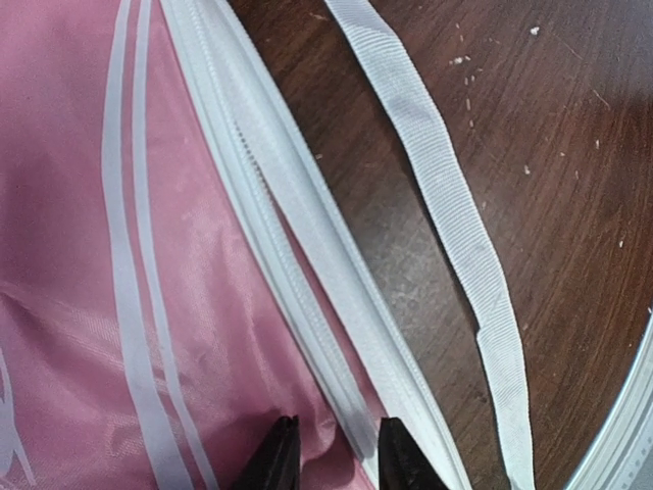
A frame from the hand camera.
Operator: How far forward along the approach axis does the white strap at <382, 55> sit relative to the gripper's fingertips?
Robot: Approx. 2.2 inches.
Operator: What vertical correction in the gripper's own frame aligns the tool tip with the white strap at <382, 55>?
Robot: 4.2 inches up.
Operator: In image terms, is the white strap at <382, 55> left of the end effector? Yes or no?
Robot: no
